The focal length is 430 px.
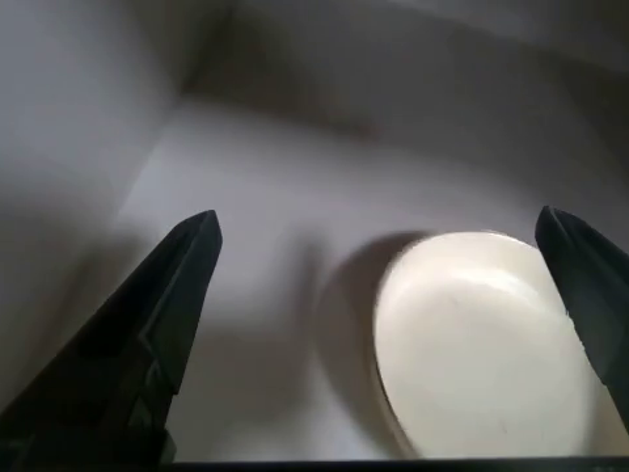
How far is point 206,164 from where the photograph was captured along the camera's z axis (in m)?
0.228

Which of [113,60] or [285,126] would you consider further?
[285,126]

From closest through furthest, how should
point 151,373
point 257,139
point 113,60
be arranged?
point 151,373
point 113,60
point 257,139

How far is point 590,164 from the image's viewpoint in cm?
31.9

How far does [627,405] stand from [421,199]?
0.178 m

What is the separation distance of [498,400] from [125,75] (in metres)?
0.216

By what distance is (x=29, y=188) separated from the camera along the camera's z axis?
0.457ft

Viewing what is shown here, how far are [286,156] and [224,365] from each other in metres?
0.120

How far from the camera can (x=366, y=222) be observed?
0.231 meters

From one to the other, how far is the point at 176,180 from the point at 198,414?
11.3 cm

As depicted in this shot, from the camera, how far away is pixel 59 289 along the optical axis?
0.559ft

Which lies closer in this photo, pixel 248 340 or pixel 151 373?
pixel 151 373

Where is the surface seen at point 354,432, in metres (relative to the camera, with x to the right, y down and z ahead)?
(0.016, 0.079, 0.171)

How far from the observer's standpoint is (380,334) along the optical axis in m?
0.188

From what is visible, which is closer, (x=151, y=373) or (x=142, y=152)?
(x=151, y=373)

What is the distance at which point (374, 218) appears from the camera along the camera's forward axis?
23.5 centimetres

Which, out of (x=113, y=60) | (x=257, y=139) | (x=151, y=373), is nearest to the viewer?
(x=151, y=373)

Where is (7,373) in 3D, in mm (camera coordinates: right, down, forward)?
(-103, 46, 151)

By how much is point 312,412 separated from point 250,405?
2.5 cm

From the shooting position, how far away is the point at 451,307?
20.9 cm

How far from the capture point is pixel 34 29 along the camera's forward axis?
0.126 m

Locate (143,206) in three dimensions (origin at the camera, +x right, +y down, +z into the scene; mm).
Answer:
(-80, -14, 208)

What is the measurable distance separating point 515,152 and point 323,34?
0.166 meters
